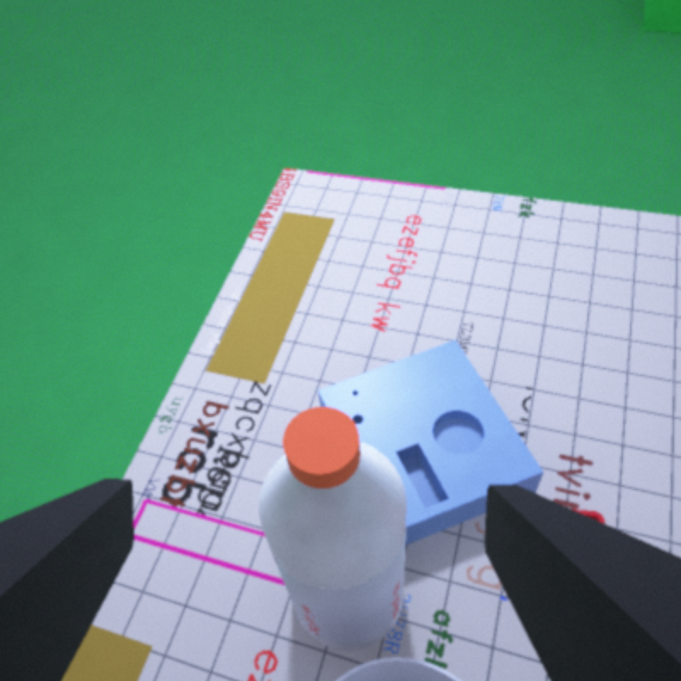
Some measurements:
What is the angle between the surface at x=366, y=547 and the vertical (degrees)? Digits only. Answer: 29
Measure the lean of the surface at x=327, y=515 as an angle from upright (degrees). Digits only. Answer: 29
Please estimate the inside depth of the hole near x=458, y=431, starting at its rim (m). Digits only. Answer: 0.010
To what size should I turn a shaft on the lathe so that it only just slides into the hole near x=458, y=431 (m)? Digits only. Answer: 0.033
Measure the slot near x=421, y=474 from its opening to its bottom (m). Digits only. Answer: 0.015
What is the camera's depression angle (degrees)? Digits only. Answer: 52
